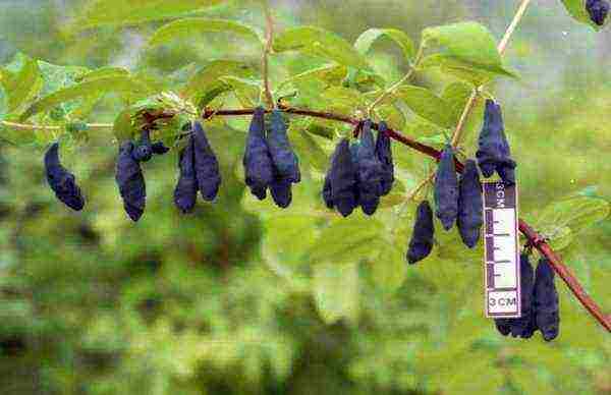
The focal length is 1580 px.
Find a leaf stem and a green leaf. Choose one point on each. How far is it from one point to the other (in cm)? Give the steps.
Leaf stem: at (399, 81), depth ≈ 60.9 cm
Green leaf: at (87, 92), depth ≈ 58.5 cm
Offset across the image ≈ 11.7 cm
Depth offset = 60.9 - 58.5 = 2.4 cm
Distance = √(offset across the image² + depth offset²) = √(11.7² + 2.4²) = 11.9 cm
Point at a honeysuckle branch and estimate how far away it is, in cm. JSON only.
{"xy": [460, 167], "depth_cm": 64.9}
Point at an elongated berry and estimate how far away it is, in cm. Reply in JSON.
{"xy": [282, 161], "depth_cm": 58.6}
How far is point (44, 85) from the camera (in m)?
0.654
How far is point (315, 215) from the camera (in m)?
0.808
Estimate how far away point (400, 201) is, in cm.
74.0
